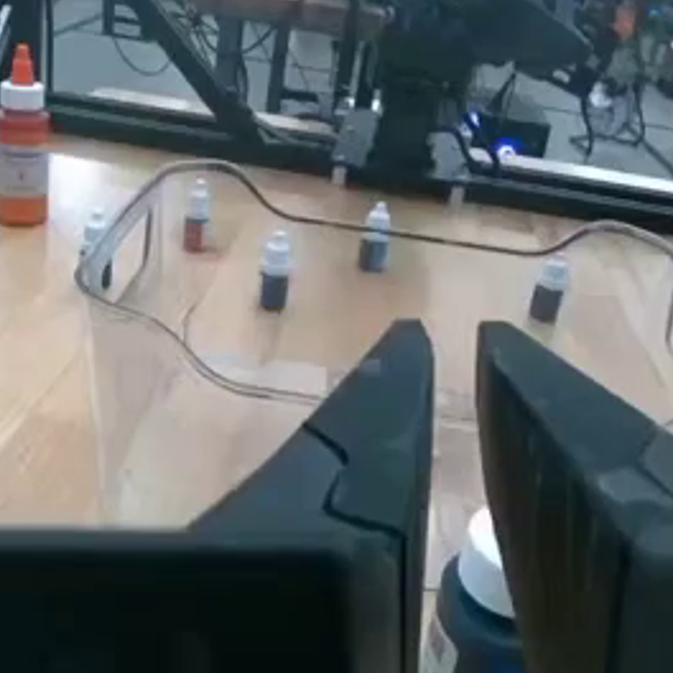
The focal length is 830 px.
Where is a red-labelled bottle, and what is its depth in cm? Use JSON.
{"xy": [21, 115], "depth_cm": 53.6}
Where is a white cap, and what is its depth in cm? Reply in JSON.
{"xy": [480, 574], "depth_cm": 21.0}
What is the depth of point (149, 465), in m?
0.36
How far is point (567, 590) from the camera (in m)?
0.07
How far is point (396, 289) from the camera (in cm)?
56.8
